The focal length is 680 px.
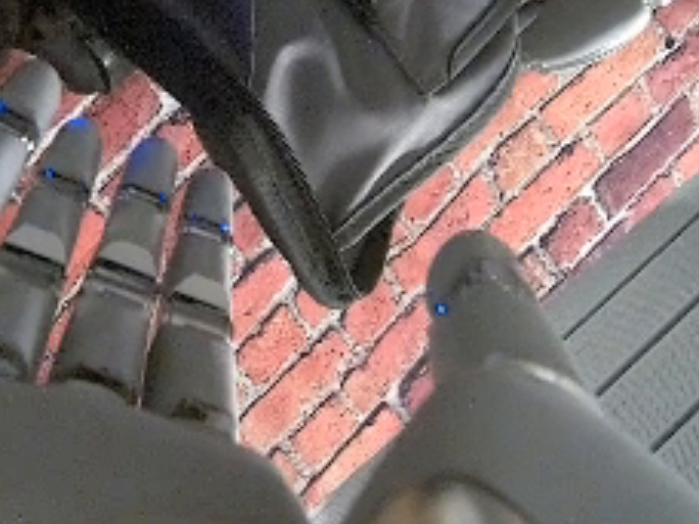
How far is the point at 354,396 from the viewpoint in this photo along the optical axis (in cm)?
95.1

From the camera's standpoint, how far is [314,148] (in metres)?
0.273

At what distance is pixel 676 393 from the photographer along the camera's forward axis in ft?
5.840

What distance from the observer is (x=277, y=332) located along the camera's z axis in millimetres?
883

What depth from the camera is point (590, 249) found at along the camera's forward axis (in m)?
1.076

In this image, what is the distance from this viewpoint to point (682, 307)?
6.399 ft

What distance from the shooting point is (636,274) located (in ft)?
6.859

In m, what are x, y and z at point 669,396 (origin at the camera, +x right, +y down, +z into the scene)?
(0.683, 0.275, 1.779)

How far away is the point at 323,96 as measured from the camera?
0.273 m

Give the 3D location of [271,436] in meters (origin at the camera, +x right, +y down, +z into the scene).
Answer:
(-0.110, 0.211, 0.905)

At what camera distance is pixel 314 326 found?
906 millimetres

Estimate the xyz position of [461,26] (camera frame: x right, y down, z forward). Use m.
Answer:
(0.045, -0.096, 0.313)
